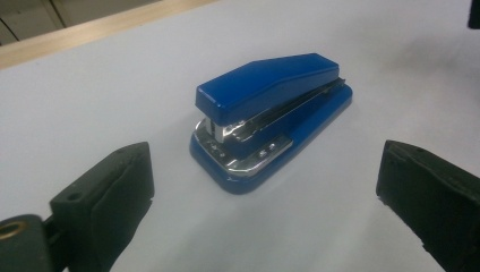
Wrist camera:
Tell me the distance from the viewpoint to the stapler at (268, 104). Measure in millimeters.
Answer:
Approx. 140 millimeters
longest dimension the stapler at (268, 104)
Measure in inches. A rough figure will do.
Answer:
Approx. 4 inches
